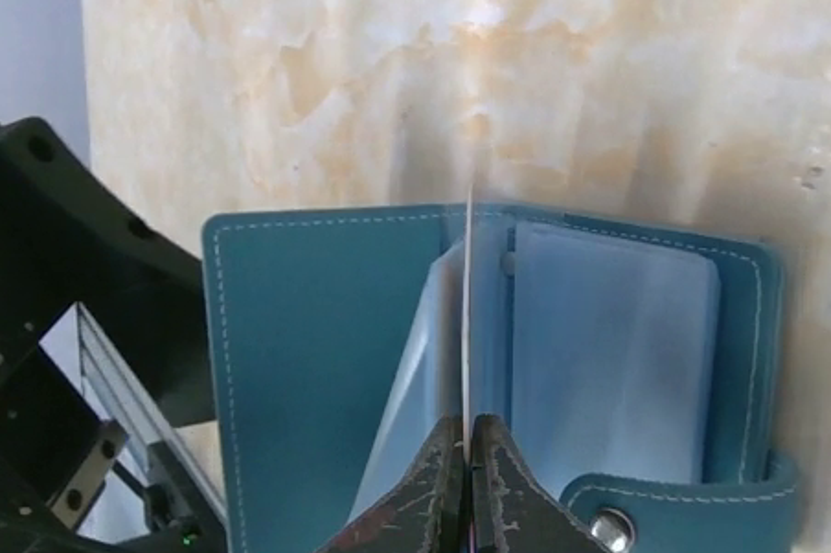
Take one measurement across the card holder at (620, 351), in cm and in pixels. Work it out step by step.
Actual size ≈ 12.5 cm
Edges: (217, 397), (771, 397)
Apparent size = 771 − 217 = 554 px
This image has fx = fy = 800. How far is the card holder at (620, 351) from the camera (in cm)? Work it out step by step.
Distance from the camera = focal length × actual size ÷ apparent size = 800 × 12.5 ÷ 554 = 18.1 cm
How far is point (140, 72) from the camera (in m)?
0.440
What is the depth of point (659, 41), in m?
0.166
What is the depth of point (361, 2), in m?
0.253
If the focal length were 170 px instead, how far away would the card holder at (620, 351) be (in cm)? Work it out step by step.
Distance from the camera = focal length × actual size ÷ apparent size = 170 × 12.5 ÷ 554 = 3.8 cm
